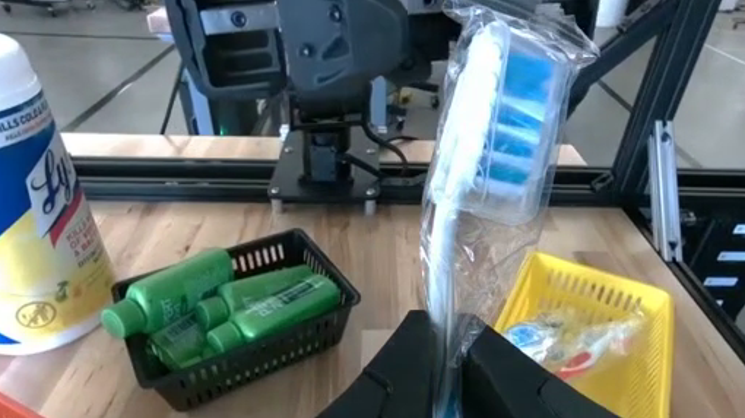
Actual length of the green mini bottle at (164, 295), please. Tell me briefly. Best guess, 9.6 cm.
